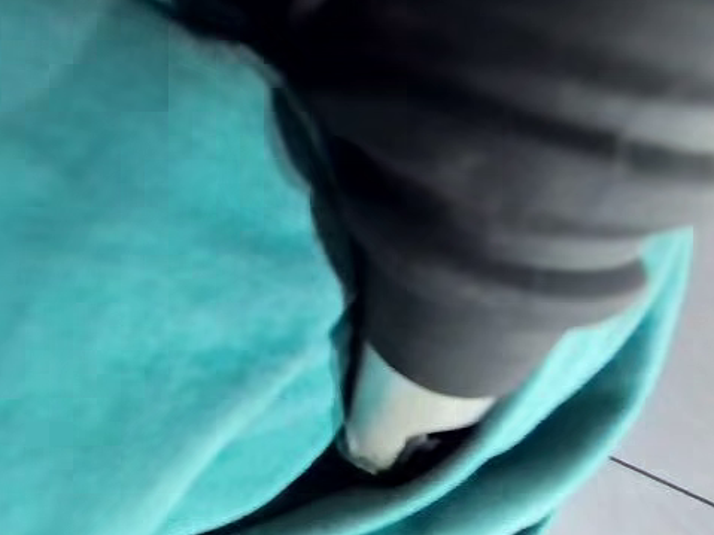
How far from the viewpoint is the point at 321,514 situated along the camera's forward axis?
79mm

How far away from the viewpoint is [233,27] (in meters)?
0.064

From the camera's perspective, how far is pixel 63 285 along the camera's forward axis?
0.049m

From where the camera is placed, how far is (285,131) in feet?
0.203

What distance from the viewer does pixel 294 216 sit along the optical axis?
0.064 meters

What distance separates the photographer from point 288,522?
79 millimetres

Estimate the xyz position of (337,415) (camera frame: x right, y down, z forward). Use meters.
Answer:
(-0.003, 0.025, 0.076)

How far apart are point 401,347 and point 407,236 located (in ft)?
0.059

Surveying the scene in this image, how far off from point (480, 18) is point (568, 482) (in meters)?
0.079

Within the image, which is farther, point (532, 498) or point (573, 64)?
point (532, 498)

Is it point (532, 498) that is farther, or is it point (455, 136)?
point (532, 498)

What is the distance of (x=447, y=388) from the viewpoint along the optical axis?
0.231 feet

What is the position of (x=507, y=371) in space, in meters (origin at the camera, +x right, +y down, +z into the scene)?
(0.023, 0.016, 0.070)

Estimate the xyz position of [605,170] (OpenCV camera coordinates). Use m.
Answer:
(0.029, -0.011, 0.056)

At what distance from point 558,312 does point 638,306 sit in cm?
2.1

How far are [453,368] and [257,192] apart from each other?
0.127 feet

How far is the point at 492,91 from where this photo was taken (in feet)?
0.179

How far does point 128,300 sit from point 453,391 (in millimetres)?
49

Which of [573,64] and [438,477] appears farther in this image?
[438,477]

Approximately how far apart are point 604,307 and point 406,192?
0.101ft

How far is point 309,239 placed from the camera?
65 mm
